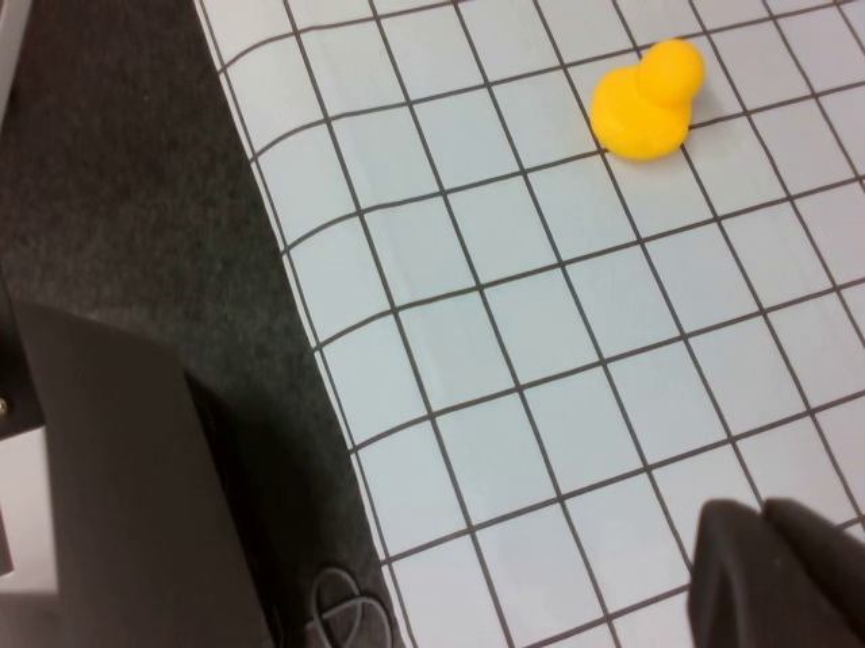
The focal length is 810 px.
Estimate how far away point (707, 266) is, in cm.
38.3
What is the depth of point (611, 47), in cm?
41.2
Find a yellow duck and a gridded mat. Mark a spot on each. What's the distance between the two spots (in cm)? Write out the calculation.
Yellow duck: at (649, 97), depth ≈ 37.5 cm
Gridded mat: at (542, 339), depth ≈ 36.2 cm
Gap across the image ≈ 12.1 cm
Depth gap = 37.5 - 36.2 = 1.3 cm
Distance = √(gap across the image² + depth gap²) = √(12.1² + 1.3²) = 12.2 cm
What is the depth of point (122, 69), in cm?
129.5
